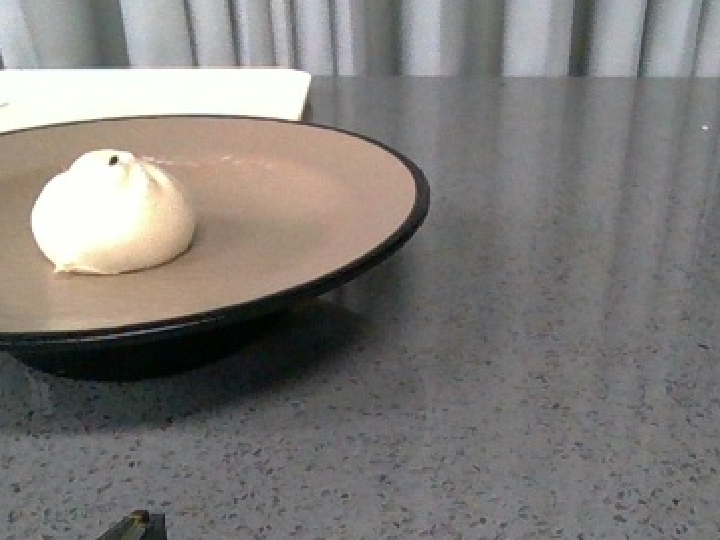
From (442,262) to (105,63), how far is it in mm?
529

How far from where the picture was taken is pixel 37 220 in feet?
0.997

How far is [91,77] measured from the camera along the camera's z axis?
2.323ft

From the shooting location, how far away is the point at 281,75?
2.286ft

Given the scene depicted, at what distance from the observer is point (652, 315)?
12.38 inches

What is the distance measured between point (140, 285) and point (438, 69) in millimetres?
496

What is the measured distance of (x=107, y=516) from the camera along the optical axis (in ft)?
0.703

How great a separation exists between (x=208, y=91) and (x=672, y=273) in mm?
424

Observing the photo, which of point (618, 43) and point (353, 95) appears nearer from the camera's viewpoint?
point (353, 95)

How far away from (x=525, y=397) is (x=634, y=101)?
0.462 meters

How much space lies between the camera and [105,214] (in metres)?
0.292

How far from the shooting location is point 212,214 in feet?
1.174

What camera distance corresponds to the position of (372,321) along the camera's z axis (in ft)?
1.031

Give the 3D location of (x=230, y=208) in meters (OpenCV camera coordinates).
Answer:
(-0.056, -0.026, 0.363)

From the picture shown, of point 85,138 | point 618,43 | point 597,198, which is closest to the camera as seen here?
point 85,138

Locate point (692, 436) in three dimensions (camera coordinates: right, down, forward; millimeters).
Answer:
(103, 51, 240)

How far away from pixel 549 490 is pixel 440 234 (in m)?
0.196

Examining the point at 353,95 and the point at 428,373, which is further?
the point at 353,95

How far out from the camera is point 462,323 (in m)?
0.313

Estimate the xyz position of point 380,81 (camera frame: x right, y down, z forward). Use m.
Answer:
(0.018, -0.163, 0.719)

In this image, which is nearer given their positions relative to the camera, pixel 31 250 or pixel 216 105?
pixel 31 250

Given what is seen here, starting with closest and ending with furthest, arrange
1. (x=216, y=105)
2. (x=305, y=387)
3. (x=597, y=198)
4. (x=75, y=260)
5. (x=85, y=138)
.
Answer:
(x=305, y=387), (x=75, y=260), (x=85, y=138), (x=597, y=198), (x=216, y=105)

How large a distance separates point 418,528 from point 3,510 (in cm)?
11.4
